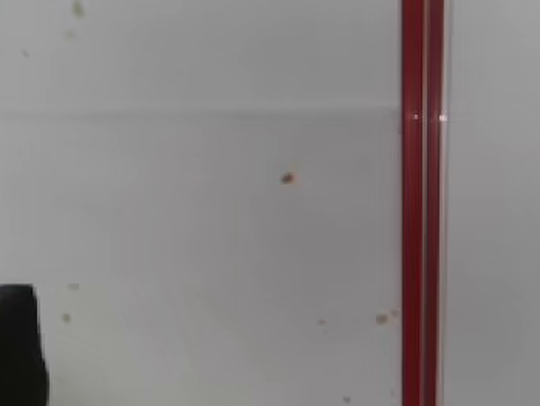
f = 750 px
<question>What's the distance between the spot at pixel [225, 72] and the red strip at pixel [424, 98] (inches)?</question>
<answer>2.0 inches</answer>
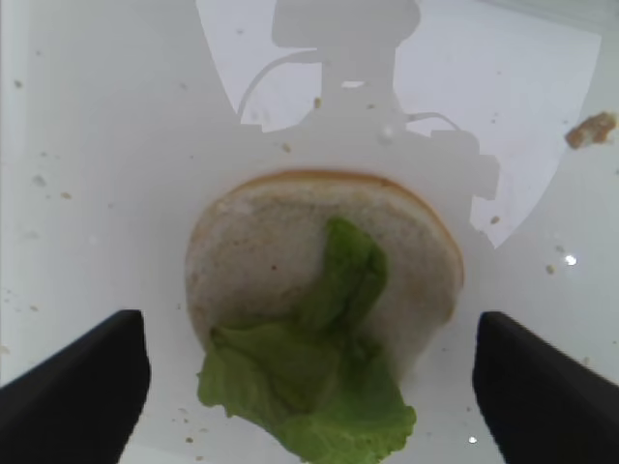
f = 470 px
<question>What's the distance between the crinkly light-green lettuce leaf at pixel [315, 382] and the spot at pixel [347, 409] (inches)?</question>
<answer>0.8 inches</answer>
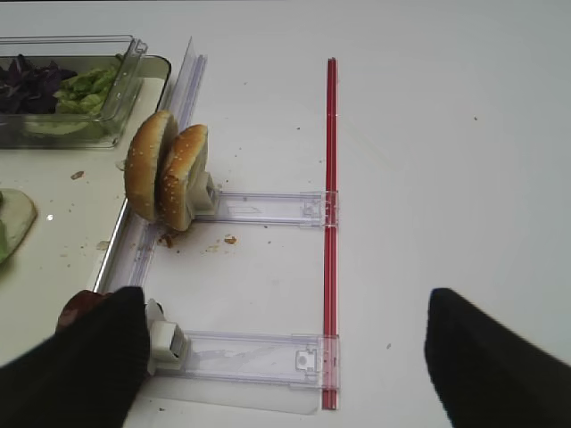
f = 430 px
<question>What's the distance between the spot at pixel [165, 147] and the patties at pixel [76, 308] (inches)?</question>
<answer>5.1 inches</answer>
